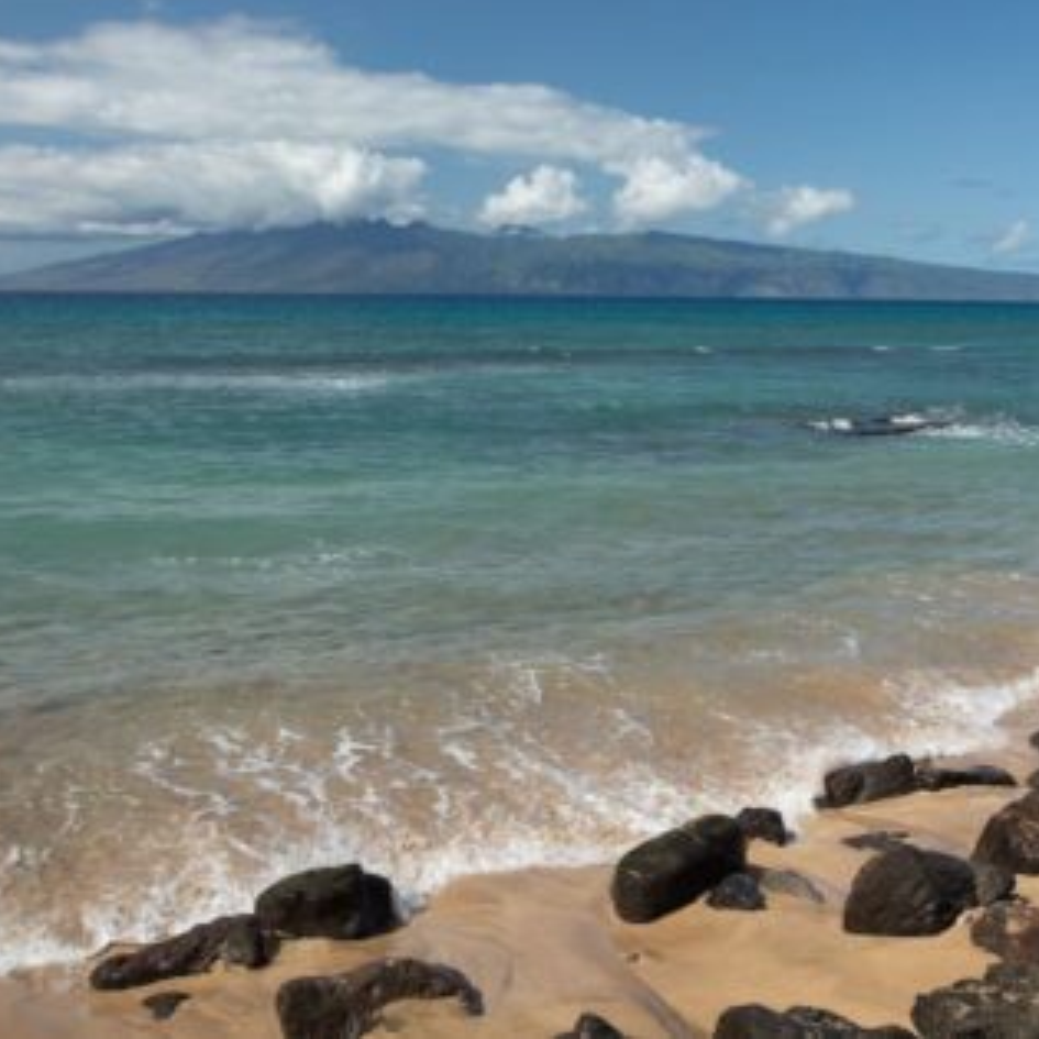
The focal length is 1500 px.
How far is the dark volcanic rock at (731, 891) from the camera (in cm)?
853.1
